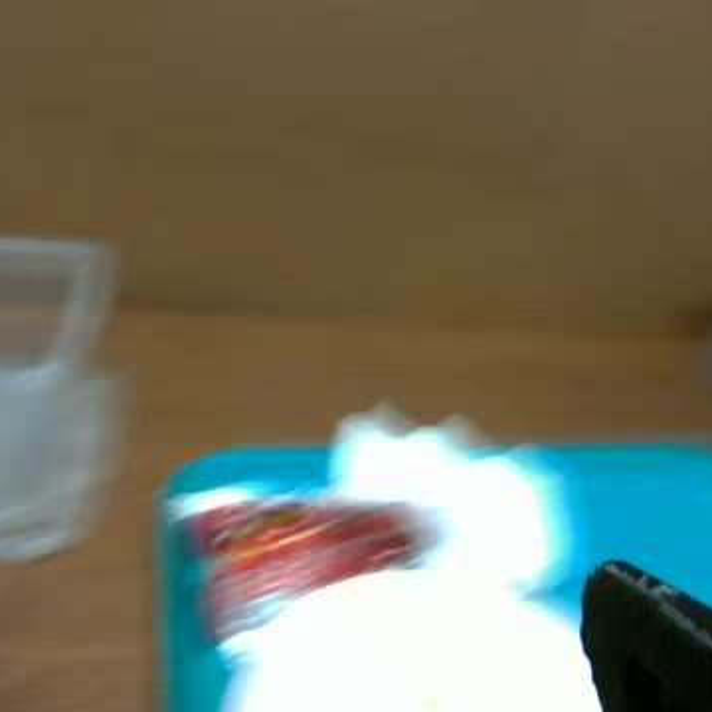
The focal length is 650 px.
How far does the hand have to reach forward to get level with the red wrapper at 281,546, in inches? 7 inches
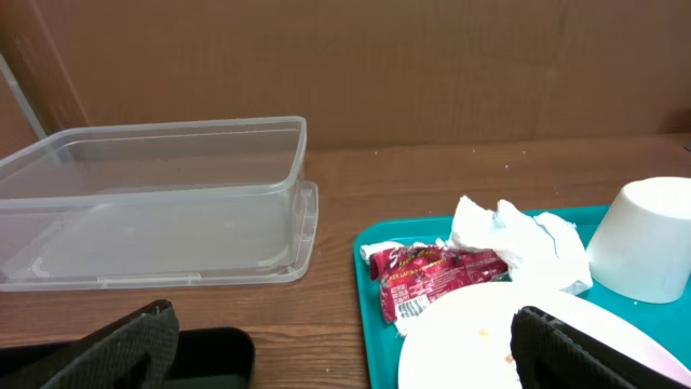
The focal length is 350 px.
How far does the hand have to reach forward to get level with the white cup at 639,247, in inches? 6 inches
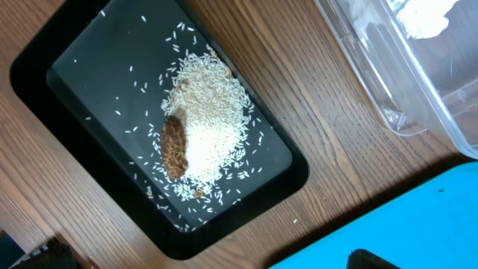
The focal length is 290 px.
How far does the hand have to reach forward to get level with the brown food scrap at 172,139, in inches? 8 inches
